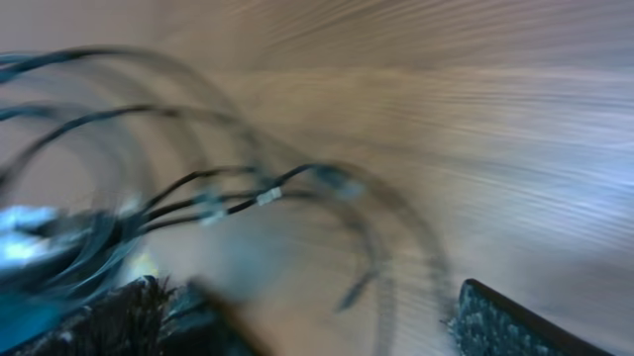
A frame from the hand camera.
The actual distance between point x=475, y=318 and point x=467, y=155 is close to 8.0 inches.
The actual distance between point x=380, y=179 and point x=346, y=150 is close to 2.2 inches.
The actual distance between point x=206, y=298 and point x=123, y=56 is close to 24.7 inches.
Point x=380, y=179 appears at a camera distance of 12.5 inches.
The range from the camera to point x=123, y=56 is 30.7 inches.
Given point x=475, y=318 and point x=206, y=298, the farther one from the lens is point x=206, y=298.
From the viewpoint of this photo, point x=346, y=150 is 13.8 inches away.
